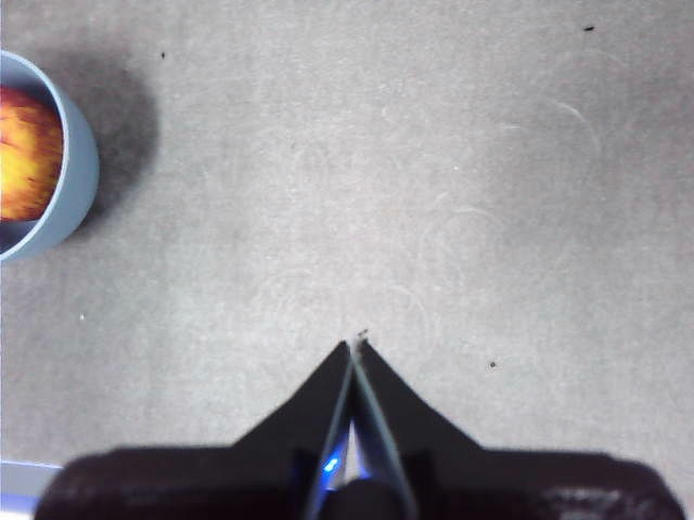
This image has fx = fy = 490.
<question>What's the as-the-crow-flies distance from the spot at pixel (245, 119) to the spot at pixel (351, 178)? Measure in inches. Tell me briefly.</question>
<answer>That's roughly 3.0 in.</answer>
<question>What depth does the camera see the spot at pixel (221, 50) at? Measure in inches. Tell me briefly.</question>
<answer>Its depth is about 11.8 in.</answer>
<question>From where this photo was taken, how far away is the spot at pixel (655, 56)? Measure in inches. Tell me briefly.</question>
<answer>Roughly 10.0 in from the viewpoint.</answer>
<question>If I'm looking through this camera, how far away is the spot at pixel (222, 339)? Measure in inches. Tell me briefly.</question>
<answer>About 11.3 in from the camera.</answer>
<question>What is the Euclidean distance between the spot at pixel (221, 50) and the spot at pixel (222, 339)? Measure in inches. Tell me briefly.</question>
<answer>The distance is about 6.9 in.</answer>
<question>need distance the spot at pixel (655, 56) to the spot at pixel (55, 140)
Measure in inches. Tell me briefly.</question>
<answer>My estimate is 12.7 in.</answer>
